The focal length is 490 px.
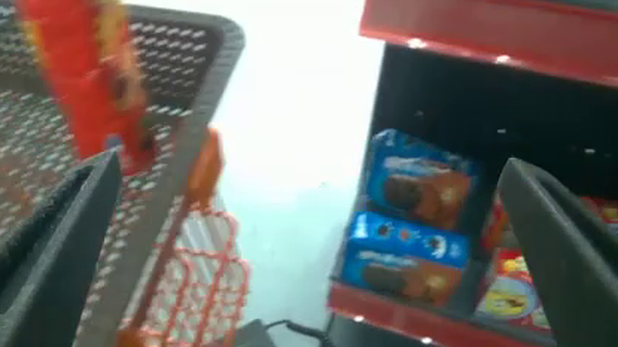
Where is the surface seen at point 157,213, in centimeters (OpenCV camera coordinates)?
(-9.0, 2.4, 28.5)

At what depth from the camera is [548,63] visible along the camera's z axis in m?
0.327

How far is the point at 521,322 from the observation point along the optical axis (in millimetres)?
574

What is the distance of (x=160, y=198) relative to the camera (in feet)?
0.952

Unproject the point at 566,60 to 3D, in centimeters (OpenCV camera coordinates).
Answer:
(16.2, -7.1, 32.4)

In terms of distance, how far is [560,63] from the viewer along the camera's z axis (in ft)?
1.069

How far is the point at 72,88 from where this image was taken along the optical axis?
29.9 cm

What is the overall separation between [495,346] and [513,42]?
0.401m

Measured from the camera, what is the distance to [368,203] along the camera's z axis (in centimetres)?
67.3

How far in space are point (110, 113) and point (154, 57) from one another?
99mm

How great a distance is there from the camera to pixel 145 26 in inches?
15.31

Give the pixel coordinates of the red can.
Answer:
(85, 52)

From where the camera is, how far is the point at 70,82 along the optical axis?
29.5cm

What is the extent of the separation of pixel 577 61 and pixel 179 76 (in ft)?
0.951
